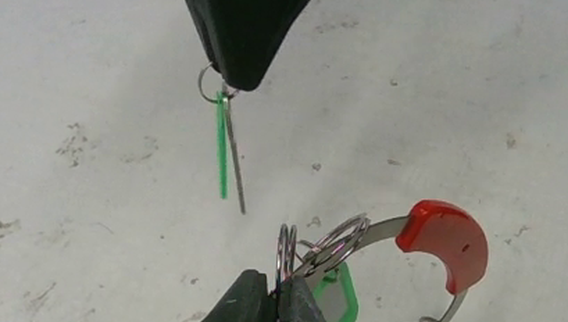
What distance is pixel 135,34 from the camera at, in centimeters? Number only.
45.1
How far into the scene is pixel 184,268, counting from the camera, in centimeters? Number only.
31.8
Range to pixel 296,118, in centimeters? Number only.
37.1
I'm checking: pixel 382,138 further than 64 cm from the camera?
No.
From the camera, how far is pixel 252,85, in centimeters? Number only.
21.9
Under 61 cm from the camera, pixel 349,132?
Yes.
